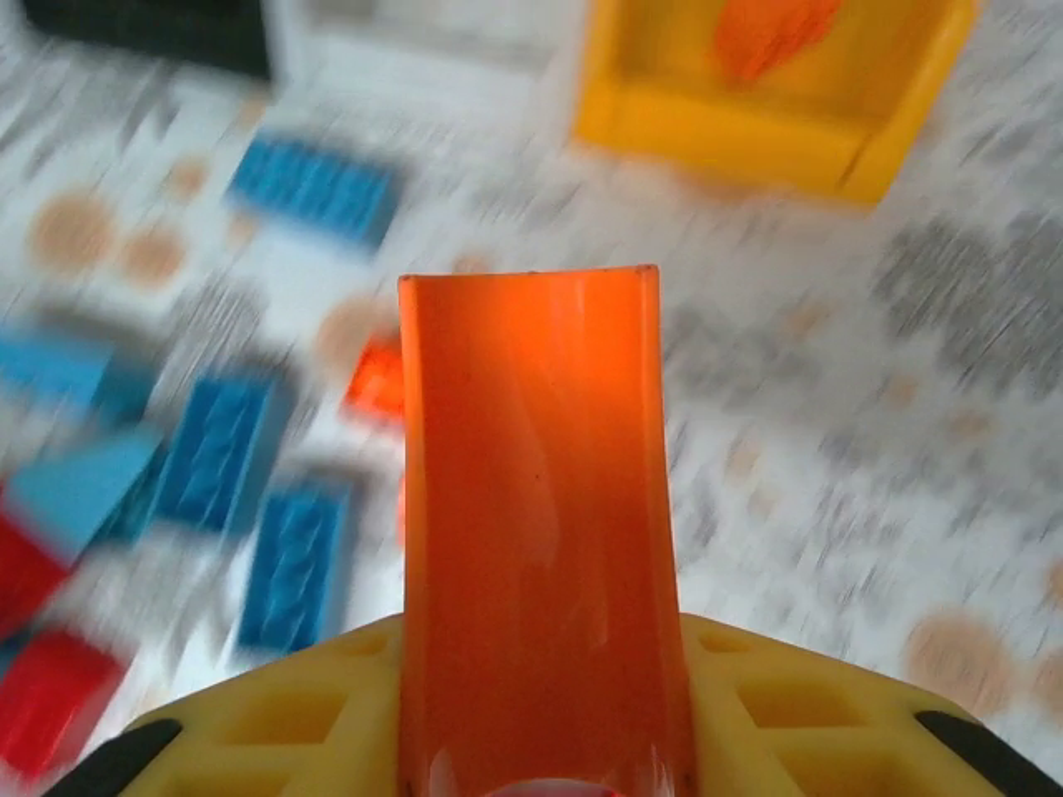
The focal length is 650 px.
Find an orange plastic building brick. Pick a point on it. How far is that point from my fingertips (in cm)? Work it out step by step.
Where the fingertips would meet: pixel (544, 644), depth ≈ 9.3 cm
Orange plastic building brick: pixel (761, 34), depth ≈ 26.3 cm
Forward = object depth − fingertip depth = 26.3 − 9.3 = 17.0 cm
Right of the fingertips ≈ 9.1 cm
Down from the fingertips ≈ -18.5 cm
Distance = √(forward² + right² + down²) = √(17.0² + 9.1² + (-18.5)²) = 26.7 cm
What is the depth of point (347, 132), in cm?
29.1
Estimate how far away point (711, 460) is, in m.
0.255
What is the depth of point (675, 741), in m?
0.071
